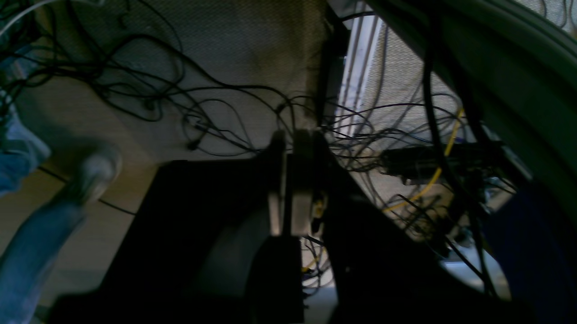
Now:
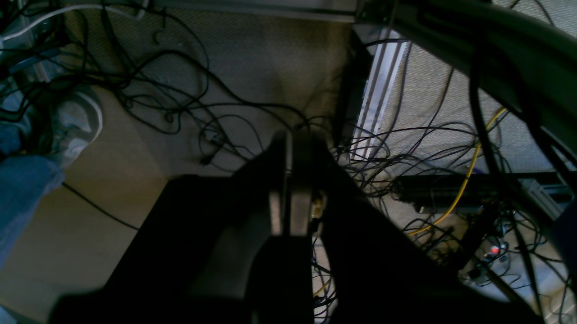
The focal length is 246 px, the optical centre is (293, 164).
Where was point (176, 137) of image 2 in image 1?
[159, 124]
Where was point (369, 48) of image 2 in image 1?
[346, 23]
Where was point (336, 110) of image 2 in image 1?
[318, 88]
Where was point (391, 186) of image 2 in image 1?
[378, 161]
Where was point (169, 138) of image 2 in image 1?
[153, 125]
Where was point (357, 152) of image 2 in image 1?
[341, 130]
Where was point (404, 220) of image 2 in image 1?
[392, 191]
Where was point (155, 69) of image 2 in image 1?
[127, 56]
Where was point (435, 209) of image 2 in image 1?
[420, 180]
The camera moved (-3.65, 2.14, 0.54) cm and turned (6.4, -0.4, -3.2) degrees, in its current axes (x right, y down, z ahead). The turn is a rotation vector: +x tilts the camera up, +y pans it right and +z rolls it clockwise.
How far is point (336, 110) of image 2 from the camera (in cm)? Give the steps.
Same point in image 1: (318, 88)
Lens distortion: small
With the camera's turn undone = (318, 88) rotated by (-6.4, 0.4, 3.2) degrees = (322, 119)
Parallax in x = 322 - 336 = -14 px
Pixels from centre = 322 - 293 = 29 px
Depth = (focal length × move right - pixels from centre × move ahead) / parallax = (246 × (-3.65) - 29 × 0.54) / (-14) = (-897.9 - 15.66) / (-14) = -913.56 / (-14) = 65.3 cm
